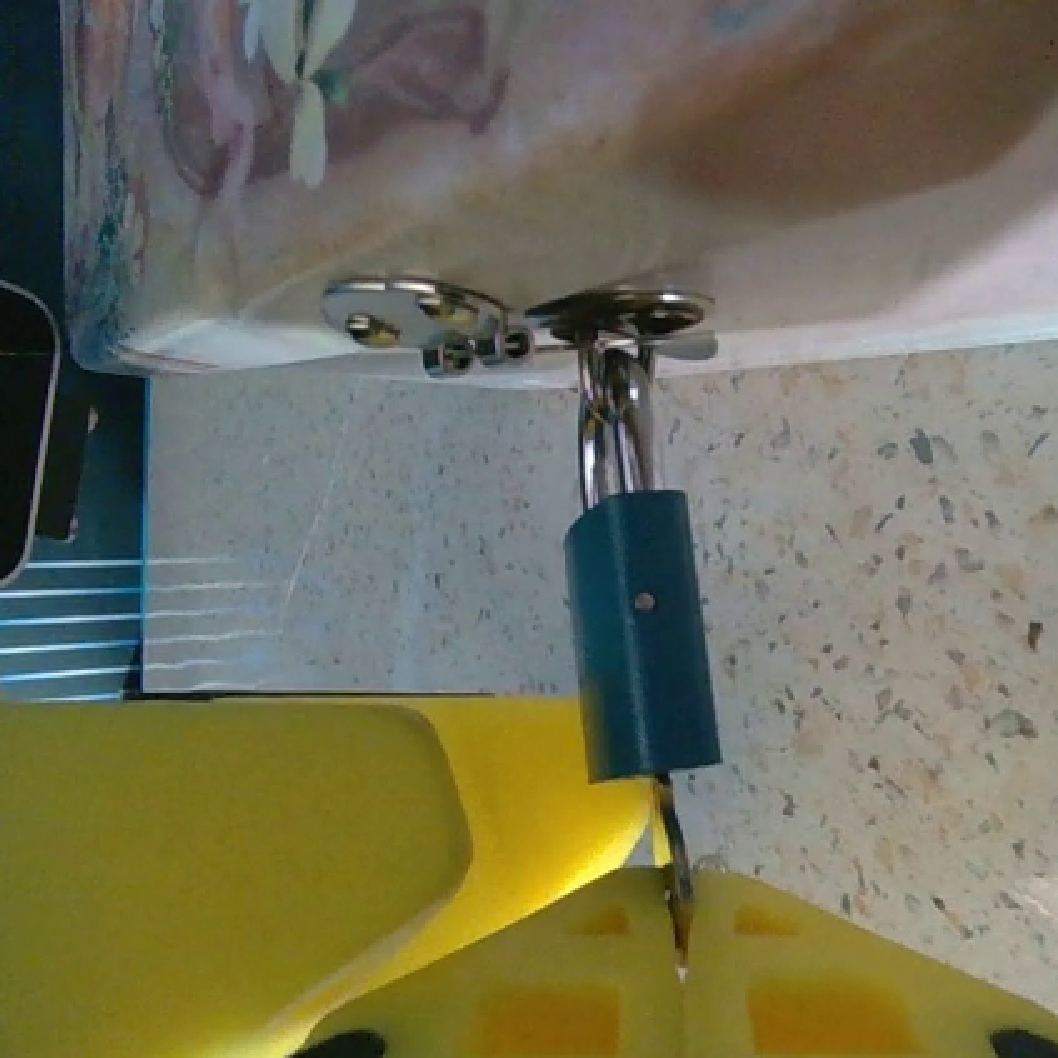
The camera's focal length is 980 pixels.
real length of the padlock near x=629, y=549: 1.5 inches
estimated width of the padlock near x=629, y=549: 0.4 inches
